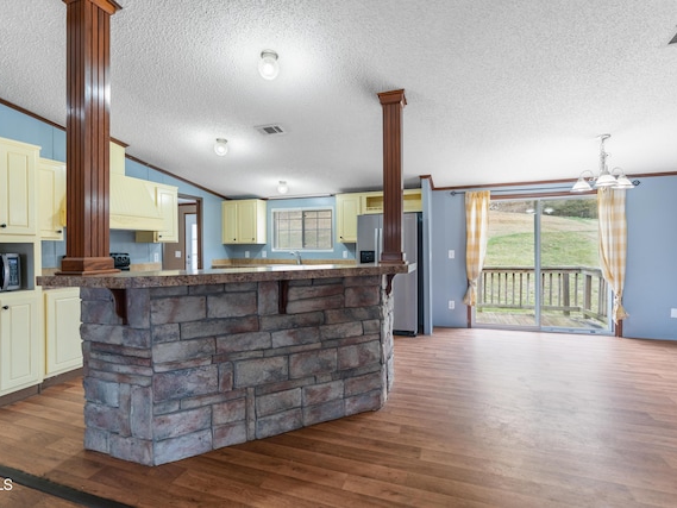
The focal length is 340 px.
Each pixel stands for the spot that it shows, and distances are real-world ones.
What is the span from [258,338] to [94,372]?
913 mm

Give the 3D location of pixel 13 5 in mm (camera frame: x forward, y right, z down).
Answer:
(2019, -1993, -1524)

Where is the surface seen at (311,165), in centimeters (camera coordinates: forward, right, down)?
(446, -37, -117)

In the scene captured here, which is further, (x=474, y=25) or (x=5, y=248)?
(x=5, y=248)

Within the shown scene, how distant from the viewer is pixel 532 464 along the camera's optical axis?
6.00ft

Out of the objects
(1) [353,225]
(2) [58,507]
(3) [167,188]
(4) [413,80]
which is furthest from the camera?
(1) [353,225]

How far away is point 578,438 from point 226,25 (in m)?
3.36

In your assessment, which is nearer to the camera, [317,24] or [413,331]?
[317,24]

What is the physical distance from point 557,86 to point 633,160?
2.26m

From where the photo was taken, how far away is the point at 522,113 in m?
2.97

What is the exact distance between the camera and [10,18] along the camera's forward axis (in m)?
2.11

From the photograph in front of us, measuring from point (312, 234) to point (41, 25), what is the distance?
4.04m

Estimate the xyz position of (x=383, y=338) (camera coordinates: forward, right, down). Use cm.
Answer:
(252, 33, 63)

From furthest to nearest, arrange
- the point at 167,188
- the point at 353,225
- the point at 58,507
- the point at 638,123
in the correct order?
1. the point at 353,225
2. the point at 167,188
3. the point at 638,123
4. the point at 58,507

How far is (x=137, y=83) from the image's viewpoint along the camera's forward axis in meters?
2.77

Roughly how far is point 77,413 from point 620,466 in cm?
345

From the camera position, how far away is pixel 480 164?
4.18 metres

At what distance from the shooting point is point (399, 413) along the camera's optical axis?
2394mm

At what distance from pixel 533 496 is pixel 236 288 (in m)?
1.81

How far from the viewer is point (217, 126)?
3479 millimetres

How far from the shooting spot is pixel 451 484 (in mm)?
1667

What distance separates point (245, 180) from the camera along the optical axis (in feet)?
16.6
